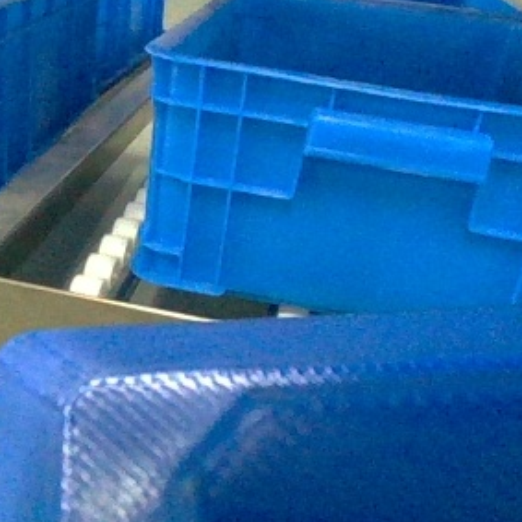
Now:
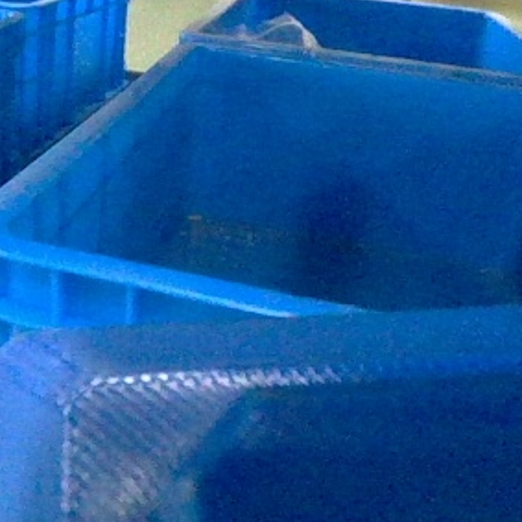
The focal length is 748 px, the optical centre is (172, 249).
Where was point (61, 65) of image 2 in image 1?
[122, 15]
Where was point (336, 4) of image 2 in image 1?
out of view
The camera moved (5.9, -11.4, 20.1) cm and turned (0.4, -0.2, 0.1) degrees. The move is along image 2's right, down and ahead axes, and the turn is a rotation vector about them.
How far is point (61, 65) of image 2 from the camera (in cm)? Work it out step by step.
Match in image 1: (122, 15)
Lens distortion: small
Corrected for the turn = (122, 15) rotated by (-0.4, 0.2, -0.1) degrees = (124, 21)
Shift in x = 124 - 61 = 63 px
Pixels from centre = 124 - 172 = -48 px
Depth = (focal length · move right - pixels from centre · move ahead) / shift = (748 · 5.9 - (-48) · 20.1) / 63 = (4413.2 - (-964.8)) / 63 = 5378 / 63 = 85.4 cm
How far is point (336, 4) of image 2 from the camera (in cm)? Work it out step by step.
Match in image 1: out of view, so can't triangulate
Depth ≈ 102.8 cm
